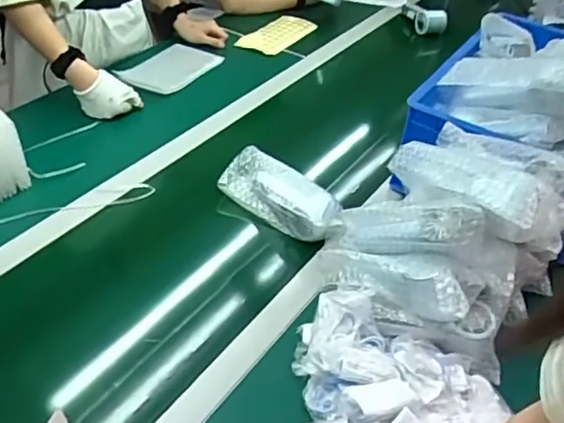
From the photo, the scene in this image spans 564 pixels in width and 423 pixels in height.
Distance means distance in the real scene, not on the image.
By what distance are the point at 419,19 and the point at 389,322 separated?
0.951m

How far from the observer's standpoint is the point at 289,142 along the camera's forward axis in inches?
52.75

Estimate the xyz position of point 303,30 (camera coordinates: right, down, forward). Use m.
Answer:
(0.053, -0.443, 1.416)

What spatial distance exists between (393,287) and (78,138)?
0.601m

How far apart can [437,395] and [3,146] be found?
26.03 inches

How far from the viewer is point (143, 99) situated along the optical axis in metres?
1.080

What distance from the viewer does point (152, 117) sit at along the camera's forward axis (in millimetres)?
1088

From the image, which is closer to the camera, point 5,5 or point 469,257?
point 469,257

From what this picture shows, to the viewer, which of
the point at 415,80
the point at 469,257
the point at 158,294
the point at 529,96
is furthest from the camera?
the point at 415,80

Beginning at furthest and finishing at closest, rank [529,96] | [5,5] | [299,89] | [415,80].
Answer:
[415,80] > [299,89] > [5,5] > [529,96]

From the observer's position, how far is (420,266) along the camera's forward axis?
26.87 inches

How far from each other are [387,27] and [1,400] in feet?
3.766

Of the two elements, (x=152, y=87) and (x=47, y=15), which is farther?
(x=152, y=87)

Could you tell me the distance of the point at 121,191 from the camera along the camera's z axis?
35.36 inches

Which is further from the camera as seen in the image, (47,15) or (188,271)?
(188,271)

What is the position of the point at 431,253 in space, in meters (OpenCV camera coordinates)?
(0.177, 0.050, 0.695)

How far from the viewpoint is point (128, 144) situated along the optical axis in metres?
1.029

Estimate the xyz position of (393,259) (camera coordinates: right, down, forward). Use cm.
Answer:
(13.4, 5.8, 70.9)

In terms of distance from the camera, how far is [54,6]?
39.66 inches

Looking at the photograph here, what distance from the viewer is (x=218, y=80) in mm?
1175

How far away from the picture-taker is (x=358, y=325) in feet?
2.275

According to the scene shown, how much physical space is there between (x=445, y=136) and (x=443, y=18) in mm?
771

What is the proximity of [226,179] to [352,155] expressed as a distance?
0.851m
